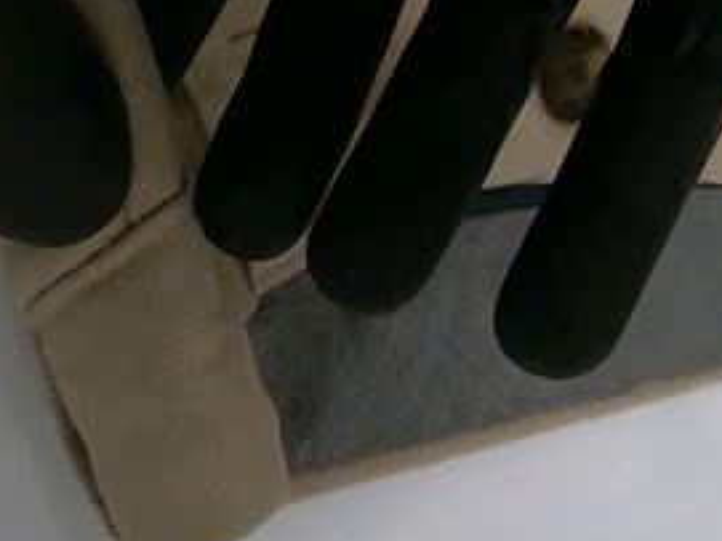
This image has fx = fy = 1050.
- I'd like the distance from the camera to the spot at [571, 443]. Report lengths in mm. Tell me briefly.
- 222 millimeters from the camera.
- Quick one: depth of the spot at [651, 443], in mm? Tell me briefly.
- About 232 millimeters from the camera.
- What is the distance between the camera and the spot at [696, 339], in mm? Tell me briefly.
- Looks like 243 millimeters.
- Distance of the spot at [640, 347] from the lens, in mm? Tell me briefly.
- I'd say 235 millimeters.
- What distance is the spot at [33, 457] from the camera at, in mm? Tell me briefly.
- Around 172 millimeters.
